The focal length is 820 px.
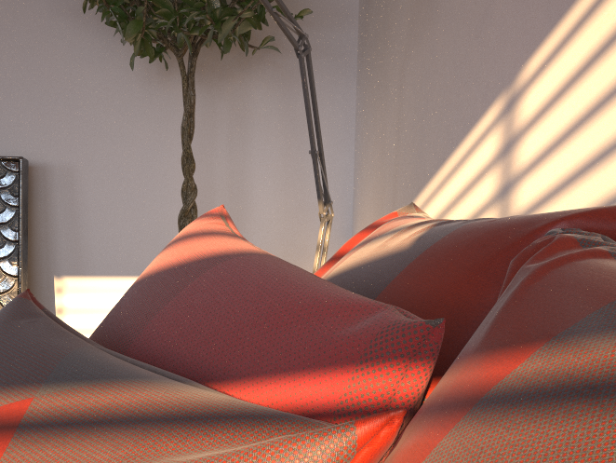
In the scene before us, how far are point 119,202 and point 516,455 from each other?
2.51m

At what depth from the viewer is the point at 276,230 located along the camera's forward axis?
2.87 meters

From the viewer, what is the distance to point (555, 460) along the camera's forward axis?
383 mm

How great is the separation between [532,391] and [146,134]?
2.46 metres

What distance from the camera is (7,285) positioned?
258 cm

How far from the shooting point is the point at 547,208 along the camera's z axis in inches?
47.8

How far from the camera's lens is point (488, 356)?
21.1 inches

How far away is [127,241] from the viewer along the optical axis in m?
2.81

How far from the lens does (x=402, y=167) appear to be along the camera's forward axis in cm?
215

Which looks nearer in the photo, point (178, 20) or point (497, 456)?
point (497, 456)

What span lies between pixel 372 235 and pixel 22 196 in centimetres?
169

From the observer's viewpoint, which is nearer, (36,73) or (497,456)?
(497,456)

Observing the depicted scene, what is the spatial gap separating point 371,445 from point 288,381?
16 cm

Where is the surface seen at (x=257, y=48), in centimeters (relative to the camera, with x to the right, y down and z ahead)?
(-16, -57, 262)

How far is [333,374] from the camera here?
0.64m

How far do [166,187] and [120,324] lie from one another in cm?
187

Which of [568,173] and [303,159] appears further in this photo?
[303,159]

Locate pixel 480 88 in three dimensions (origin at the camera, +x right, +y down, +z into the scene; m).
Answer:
(0.32, -0.27, 1.53)

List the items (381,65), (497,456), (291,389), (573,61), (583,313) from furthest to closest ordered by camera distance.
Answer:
1. (381,65)
2. (573,61)
3. (291,389)
4. (583,313)
5. (497,456)

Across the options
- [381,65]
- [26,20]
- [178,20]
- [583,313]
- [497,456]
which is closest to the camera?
[497,456]

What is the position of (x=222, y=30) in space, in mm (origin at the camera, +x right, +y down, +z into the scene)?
(-227, -538, 2232)

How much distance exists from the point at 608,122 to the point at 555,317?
587 mm

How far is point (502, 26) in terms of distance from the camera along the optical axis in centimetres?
142
